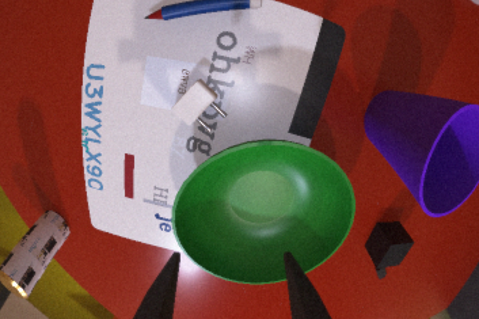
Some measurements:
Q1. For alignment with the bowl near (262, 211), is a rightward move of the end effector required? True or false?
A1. true

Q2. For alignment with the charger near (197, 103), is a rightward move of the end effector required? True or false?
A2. false

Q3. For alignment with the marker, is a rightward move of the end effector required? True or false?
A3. false

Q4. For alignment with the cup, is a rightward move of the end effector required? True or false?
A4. true

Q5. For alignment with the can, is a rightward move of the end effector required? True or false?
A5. false

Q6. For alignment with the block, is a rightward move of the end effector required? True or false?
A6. true

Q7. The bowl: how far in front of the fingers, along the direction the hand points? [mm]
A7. approx. 106 millimeters

